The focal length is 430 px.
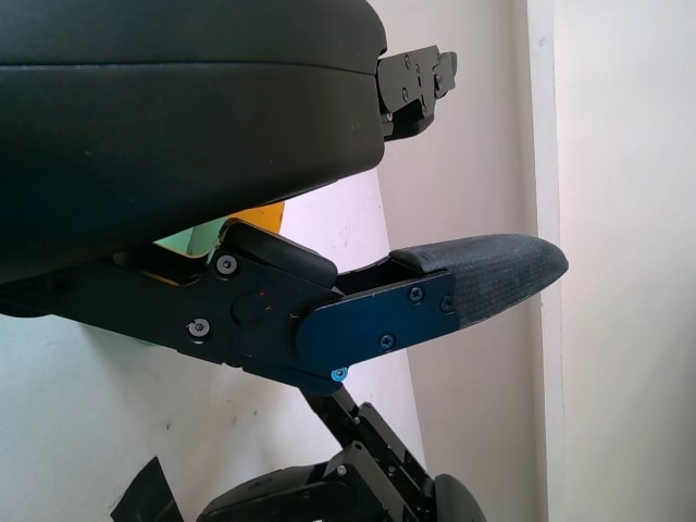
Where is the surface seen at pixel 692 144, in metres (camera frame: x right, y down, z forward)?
(0.418, -0.137, 0.512)

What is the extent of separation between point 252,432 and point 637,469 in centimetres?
68.6

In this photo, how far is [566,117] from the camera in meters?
0.535

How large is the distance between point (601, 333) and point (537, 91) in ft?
1.166

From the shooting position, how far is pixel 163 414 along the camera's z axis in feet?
0.676

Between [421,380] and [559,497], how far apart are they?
0.923 feet

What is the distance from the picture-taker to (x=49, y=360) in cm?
15.5

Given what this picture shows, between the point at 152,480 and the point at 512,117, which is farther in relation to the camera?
the point at 512,117

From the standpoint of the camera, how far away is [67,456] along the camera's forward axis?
6.22 inches

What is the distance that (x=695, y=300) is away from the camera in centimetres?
57.0

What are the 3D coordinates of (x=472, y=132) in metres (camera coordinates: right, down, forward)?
(0.168, -0.168, 0.571)

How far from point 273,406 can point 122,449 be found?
0.461ft

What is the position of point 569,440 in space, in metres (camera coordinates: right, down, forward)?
(0.357, 0.296, 0.680)

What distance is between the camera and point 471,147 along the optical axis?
57.7cm

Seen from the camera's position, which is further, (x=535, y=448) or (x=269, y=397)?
(x=535, y=448)

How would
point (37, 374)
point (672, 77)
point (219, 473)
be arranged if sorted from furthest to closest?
1. point (672, 77)
2. point (219, 473)
3. point (37, 374)

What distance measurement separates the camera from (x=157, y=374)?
0.205 meters

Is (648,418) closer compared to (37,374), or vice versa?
(37,374)

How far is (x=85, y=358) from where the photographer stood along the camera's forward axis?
6.65 inches

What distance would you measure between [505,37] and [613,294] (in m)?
0.375

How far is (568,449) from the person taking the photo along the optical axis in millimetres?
686

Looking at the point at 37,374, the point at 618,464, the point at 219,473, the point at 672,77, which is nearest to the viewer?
the point at 37,374

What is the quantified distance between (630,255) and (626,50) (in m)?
0.257
